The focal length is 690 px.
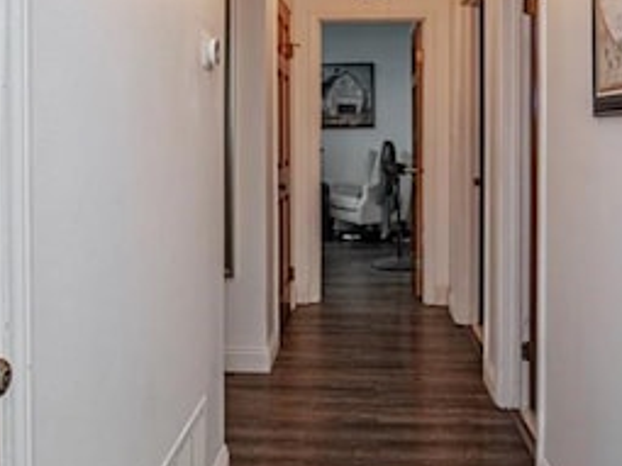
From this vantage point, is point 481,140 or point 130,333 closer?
point 130,333

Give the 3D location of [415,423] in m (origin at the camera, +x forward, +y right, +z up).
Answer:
(3.04, 0.47, -0.81)

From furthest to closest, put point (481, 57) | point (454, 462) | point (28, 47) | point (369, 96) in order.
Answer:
point (369, 96)
point (481, 57)
point (454, 462)
point (28, 47)

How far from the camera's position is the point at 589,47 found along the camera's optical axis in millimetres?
1793

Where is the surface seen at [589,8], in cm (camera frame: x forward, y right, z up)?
(177, 77, 62)

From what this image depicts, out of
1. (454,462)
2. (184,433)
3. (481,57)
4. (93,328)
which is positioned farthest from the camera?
(481,57)

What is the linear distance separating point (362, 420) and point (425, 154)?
8.04 ft

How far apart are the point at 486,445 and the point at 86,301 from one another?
78.9 inches

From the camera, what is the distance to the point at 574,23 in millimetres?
1920

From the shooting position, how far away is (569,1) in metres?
1.96

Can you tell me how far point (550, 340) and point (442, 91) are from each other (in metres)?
2.76

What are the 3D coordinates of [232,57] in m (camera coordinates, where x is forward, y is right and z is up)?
(3.61, -0.39, 0.94)

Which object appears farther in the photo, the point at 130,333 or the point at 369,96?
the point at 369,96

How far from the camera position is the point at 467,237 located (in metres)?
4.36

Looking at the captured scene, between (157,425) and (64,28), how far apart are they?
100cm

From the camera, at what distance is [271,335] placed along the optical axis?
12.9ft

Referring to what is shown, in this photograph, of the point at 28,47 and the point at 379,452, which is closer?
the point at 28,47

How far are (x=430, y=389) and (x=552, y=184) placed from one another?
60.0 inches

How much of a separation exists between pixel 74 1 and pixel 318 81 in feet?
12.4

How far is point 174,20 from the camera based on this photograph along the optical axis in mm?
1849

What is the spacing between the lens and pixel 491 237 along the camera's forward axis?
3308 mm

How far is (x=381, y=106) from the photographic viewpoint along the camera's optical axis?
8143mm

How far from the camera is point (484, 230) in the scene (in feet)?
12.6
